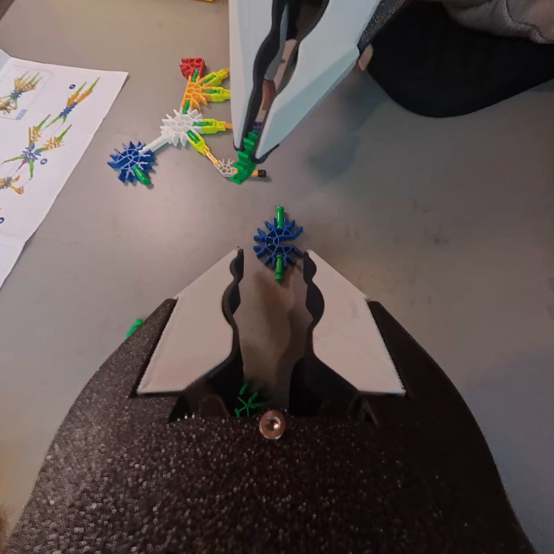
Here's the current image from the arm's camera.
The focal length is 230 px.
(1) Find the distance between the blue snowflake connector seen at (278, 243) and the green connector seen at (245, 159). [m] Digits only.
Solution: 0.058
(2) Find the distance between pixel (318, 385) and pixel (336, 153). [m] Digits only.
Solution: 0.177
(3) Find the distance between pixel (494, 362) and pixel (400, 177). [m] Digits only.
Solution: 0.135
